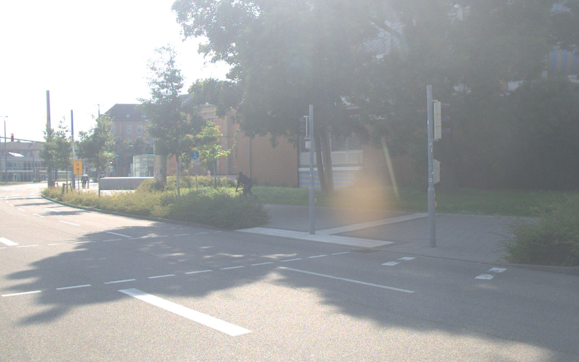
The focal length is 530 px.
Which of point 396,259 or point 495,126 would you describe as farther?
point 495,126

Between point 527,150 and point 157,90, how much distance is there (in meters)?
17.6

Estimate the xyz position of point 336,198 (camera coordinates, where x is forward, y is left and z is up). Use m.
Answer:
(25.54, -2.30, -0.80)

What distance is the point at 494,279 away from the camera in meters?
8.09

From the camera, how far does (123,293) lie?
7.39m

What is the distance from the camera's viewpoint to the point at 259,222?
17.7 metres

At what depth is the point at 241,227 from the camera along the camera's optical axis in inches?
671

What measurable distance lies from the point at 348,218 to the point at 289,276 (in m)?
9.53

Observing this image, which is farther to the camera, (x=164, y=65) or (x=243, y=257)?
(x=164, y=65)

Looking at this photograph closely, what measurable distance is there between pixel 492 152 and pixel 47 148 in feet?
135

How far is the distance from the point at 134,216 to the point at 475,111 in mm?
15039

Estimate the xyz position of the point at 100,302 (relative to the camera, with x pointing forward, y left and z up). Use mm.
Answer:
(6899, 2455, -1498)

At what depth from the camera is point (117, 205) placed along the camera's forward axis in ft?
84.2

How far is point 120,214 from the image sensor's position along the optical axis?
24910 mm

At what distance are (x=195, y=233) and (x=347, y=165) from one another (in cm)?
2429

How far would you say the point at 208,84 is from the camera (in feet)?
91.6

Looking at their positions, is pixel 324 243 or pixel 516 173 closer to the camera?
pixel 324 243

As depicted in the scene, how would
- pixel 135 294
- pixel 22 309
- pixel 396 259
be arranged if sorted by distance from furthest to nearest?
1. pixel 396 259
2. pixel 135 294
3. pixel 22 309

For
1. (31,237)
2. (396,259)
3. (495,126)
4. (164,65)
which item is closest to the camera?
(396,259)

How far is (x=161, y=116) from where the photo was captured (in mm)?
20565

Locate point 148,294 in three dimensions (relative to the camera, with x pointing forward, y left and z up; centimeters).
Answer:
(742, 197, -151)

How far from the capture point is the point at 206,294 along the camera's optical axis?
24.1 feet

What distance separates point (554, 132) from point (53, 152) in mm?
35158
